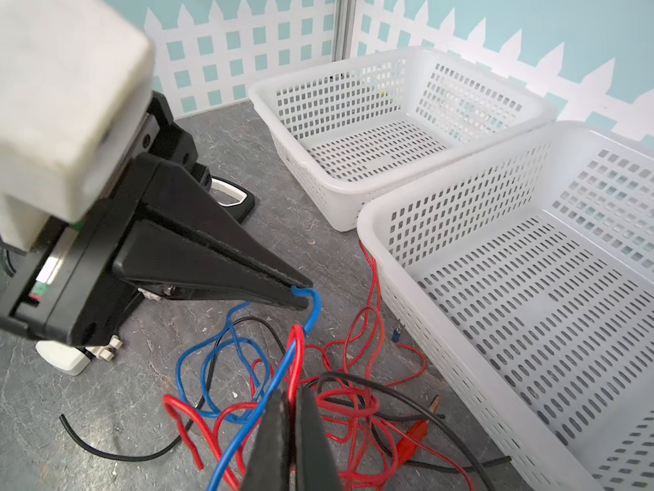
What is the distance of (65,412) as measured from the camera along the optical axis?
0.792 ft

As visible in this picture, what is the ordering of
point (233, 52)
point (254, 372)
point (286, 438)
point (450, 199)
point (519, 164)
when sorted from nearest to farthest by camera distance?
point (286, 438), point (254, 372), point (450, 199), point (519, 164), point (233, 52)

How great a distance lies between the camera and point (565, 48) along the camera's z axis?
428mm

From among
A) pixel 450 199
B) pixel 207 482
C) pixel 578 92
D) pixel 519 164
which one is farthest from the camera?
pixel 578 92

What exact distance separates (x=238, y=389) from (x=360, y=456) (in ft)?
0.378

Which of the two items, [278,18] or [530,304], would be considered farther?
[278,18]

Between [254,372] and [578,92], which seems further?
[578,92]

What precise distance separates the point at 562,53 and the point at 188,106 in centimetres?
64.6

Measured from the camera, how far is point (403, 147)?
524 millimetres

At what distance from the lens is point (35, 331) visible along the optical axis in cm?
8.8

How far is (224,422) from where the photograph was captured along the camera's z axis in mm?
253

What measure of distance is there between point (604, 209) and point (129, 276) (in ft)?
1.627

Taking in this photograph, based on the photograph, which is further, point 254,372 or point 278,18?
point 278,18

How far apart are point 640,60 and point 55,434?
0.693m

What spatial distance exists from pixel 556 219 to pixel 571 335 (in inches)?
6.46

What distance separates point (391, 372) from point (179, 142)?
260 mm

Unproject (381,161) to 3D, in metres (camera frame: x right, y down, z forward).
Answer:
(0.084, -0.126, 0.494)

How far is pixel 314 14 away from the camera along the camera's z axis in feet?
2.197

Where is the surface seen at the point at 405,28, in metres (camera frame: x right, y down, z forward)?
(0.149, -0.398, 0.603)

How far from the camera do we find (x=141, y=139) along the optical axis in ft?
0.382

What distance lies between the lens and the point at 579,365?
1.024ft

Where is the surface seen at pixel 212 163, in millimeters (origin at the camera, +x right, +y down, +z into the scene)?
(-191, -127, 475)

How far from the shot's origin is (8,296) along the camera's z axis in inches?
3.42
